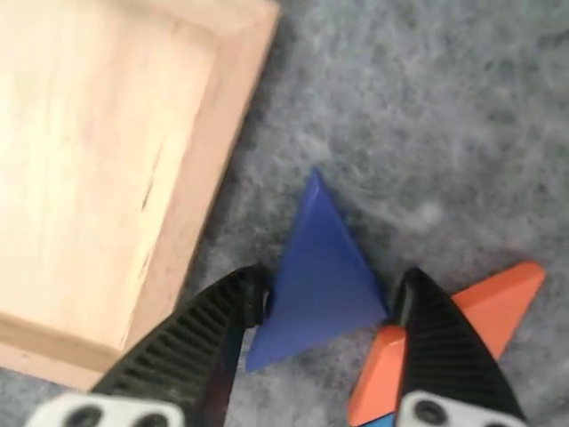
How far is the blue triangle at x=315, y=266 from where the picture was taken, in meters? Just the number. 0.111
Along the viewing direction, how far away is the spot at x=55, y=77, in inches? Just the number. 3.7
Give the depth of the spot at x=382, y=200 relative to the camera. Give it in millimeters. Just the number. 104
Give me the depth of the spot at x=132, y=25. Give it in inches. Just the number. 3.5
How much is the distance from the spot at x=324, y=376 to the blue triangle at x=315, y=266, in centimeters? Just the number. 4.2
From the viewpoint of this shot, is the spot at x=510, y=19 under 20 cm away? yes
